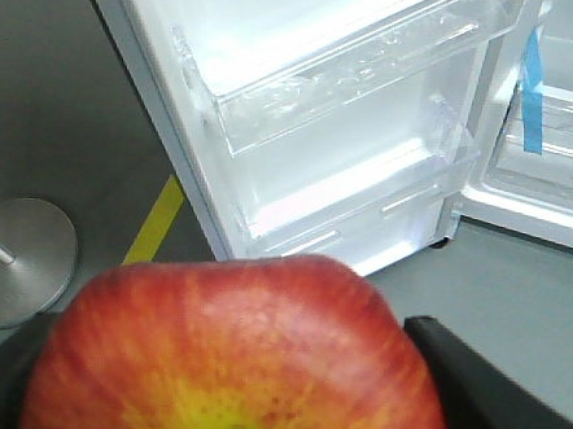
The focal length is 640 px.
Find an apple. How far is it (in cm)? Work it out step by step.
Pixel: (237, 395)
Opposite edges: (26, 394), (436, 394)
Apparent size = 436 - 26 = 410 px
True size: about 5.8 cm
Distance from the camera = focal length * true size / apparent size = 640 * 5.8 / 410 = 9.1 cm
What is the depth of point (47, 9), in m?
1.684
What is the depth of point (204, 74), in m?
0.503
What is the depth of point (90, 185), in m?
1.382
